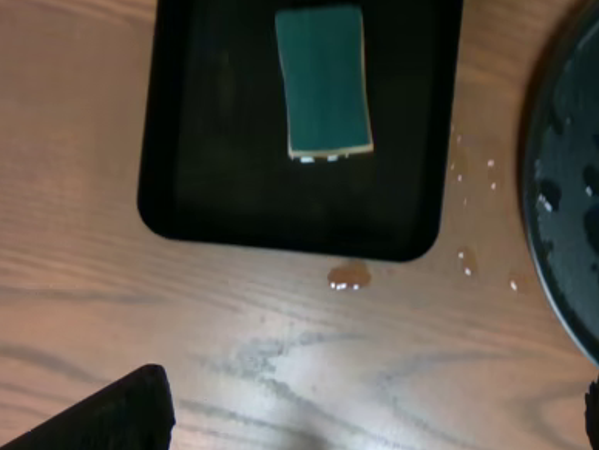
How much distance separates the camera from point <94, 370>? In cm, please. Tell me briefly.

Along the camera's viewing axis, point <94, 370> is 37.2 centimetres out.

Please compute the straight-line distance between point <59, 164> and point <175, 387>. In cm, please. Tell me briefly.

Point <59, 164> and point <175, 387> are 17.2 centimetres apart.

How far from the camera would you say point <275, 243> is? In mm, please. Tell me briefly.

Looking through the camera, point <275, 243> is about 357 millimetres away.

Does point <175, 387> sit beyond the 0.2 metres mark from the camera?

Yes.

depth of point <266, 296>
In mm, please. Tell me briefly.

From the viewpoint of this photo, point <266, 296> is 360 millimetres away.

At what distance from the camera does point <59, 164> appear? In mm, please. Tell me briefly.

Measured from the camera, point <59, 164> is 369 millimetres away.

